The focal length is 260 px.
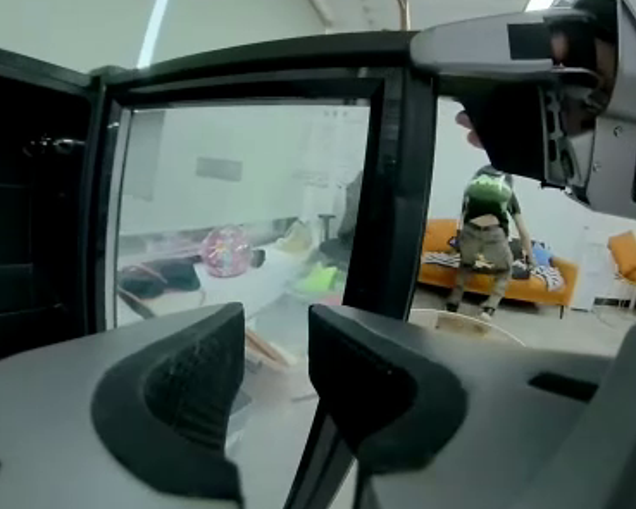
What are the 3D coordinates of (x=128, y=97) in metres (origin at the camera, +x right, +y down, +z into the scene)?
(-0.231, -0.180, 0.225)

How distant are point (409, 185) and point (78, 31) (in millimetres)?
1038

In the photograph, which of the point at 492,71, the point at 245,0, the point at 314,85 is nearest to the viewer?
the point at 492,71

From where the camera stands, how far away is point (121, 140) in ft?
0.88

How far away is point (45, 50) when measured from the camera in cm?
34.7

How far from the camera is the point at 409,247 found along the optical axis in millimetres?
157

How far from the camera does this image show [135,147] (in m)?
0.28

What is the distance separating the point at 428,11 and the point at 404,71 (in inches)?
127.03

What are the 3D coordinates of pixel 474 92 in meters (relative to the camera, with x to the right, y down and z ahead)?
(0.104, -0.094, 0.134)

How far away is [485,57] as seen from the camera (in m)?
0.10

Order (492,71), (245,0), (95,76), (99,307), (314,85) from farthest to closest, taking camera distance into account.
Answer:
(245,0) > (99,307) > (95,76) > (314,85) > (492,71)

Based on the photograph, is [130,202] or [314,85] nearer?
[314,85]

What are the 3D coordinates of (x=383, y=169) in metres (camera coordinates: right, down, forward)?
(0.038, -0.046, 0.143)

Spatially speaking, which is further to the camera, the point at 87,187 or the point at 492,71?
the point at 87,187

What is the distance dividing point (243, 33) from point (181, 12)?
461mm

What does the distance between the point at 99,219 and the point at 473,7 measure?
3.42m

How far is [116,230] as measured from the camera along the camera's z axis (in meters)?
0.31

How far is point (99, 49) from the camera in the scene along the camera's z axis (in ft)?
1.61

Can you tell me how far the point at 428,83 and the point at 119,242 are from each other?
0.41 m

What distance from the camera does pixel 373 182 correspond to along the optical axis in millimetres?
145

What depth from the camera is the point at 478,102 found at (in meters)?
0.14

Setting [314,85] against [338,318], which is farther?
[314,85]
